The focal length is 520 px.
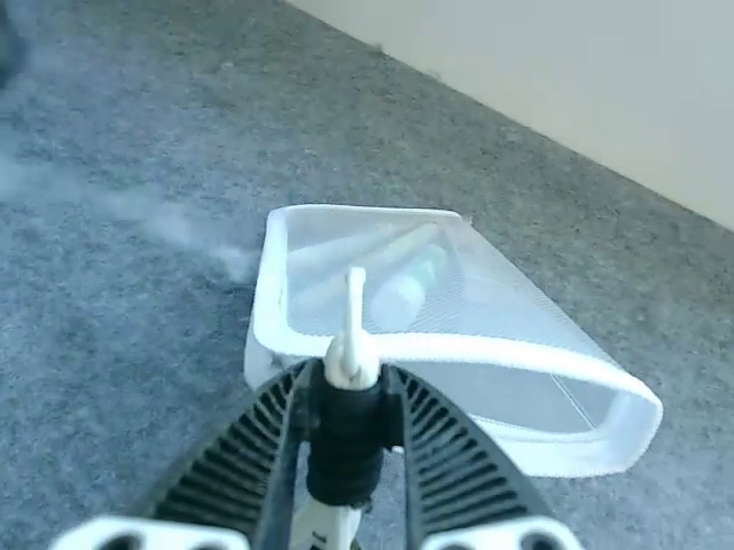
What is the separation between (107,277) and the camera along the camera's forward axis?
0.903 feet

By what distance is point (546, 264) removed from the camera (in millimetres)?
372

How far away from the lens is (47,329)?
249 millimetres

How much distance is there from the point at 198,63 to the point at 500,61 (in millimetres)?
263

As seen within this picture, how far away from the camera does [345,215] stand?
32.8 cm

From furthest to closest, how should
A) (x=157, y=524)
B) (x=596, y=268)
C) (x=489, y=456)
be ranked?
(x=596, y=268) → (x=489, y=456) → (x=157, y=524)

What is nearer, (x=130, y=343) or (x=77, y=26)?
(x=130, y=343)

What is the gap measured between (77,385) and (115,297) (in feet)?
0.167

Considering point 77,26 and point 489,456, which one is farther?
point 77,26

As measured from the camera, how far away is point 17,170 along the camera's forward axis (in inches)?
12.05

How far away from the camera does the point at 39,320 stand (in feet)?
0.824

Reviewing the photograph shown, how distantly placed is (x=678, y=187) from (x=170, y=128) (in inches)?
16.54

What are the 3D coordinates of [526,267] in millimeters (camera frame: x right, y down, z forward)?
(102, -6, 364)

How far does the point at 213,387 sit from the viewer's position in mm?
251

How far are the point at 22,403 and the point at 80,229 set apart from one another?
0.345ft

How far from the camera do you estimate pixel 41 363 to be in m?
0.238

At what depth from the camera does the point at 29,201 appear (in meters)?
0.294

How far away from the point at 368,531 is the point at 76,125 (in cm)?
31.0

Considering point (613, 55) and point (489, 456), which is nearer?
point (489, 456)

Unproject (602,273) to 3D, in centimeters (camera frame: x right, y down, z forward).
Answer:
(16.2, -0.2, 38.1)

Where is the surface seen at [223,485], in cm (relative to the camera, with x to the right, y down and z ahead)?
(-2.6, 3.4, 8.4)

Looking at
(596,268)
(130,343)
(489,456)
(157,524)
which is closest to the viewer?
(157,524)

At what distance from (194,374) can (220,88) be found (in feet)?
0.834
